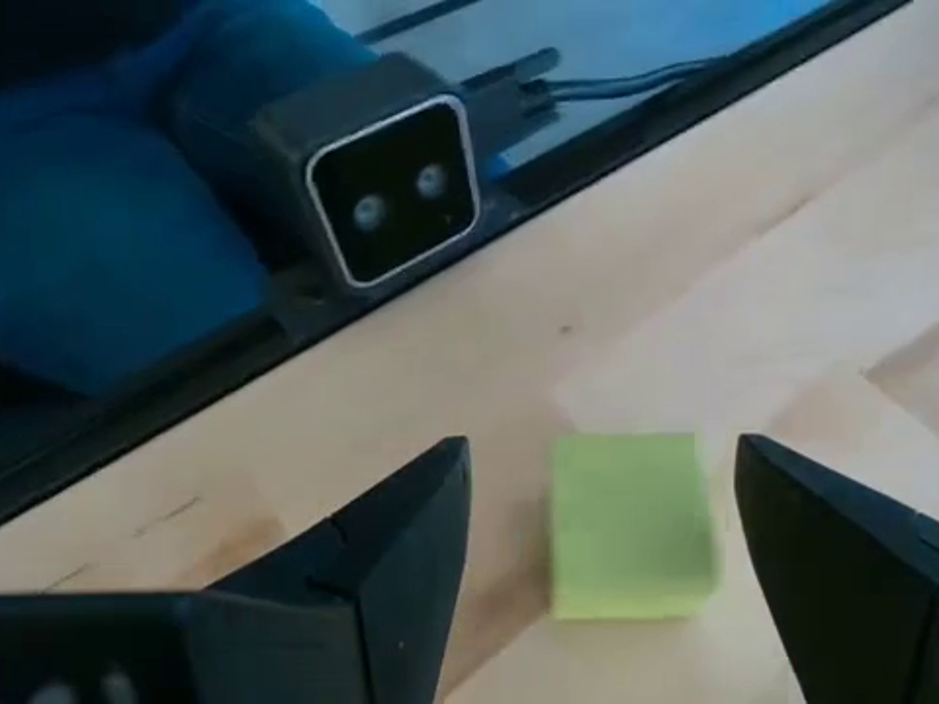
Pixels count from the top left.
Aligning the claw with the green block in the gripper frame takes 0.6cm to the right and 2.2cm down.
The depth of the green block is 11.7cm.
